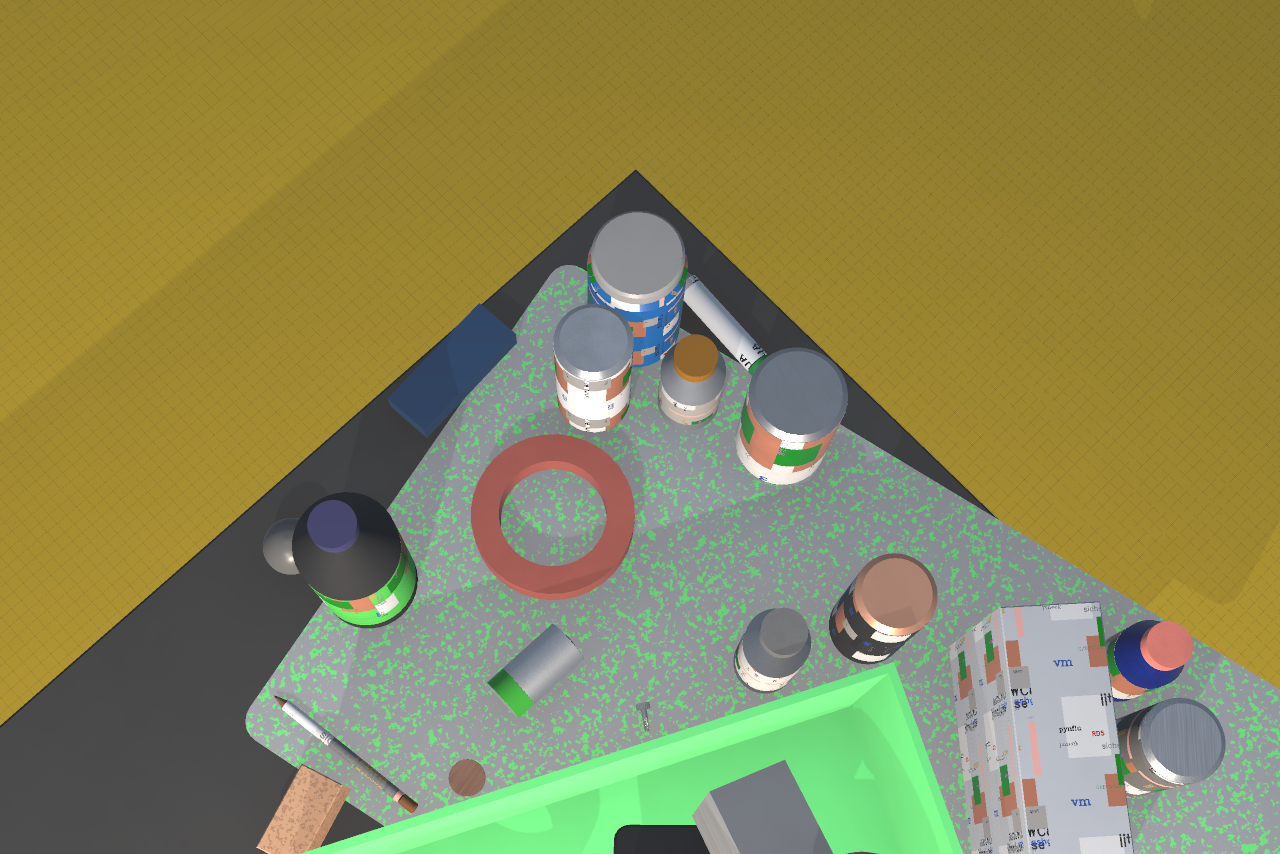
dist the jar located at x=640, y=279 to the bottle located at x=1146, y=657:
1.3 feet.
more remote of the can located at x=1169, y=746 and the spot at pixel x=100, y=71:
The spot at pixel x=100, y=71.
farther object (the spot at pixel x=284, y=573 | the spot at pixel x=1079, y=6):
The spot at pixel x=1079, y=6.
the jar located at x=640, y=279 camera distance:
3.7 feet.
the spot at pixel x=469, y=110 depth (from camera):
7.1 feet.
